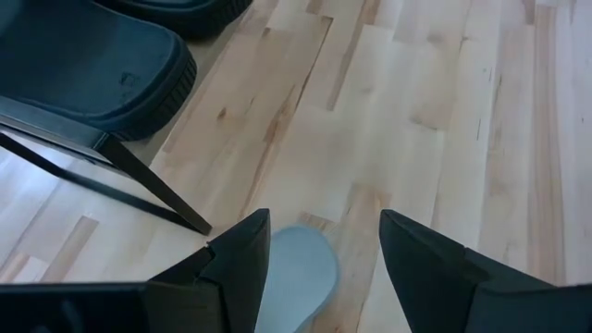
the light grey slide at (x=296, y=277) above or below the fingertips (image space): below
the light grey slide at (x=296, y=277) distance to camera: 26 centimetres
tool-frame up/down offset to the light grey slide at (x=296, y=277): down: 12 centimetres
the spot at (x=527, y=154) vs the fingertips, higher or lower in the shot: higher
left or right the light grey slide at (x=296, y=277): left
